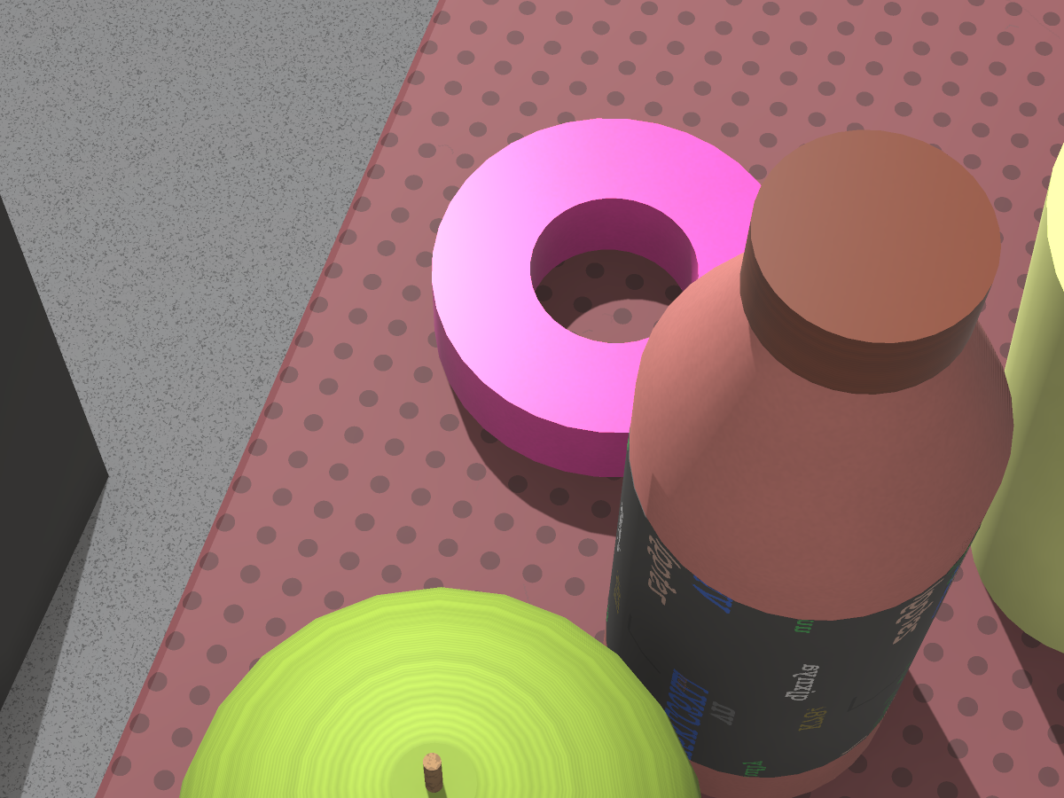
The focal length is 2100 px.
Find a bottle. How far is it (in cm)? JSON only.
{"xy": [810, 462], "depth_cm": 26.8}
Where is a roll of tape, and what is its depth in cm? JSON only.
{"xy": [552, 222], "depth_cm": 40.5}
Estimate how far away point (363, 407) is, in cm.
40.6
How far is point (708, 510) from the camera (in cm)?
28.1
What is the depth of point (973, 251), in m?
0.251
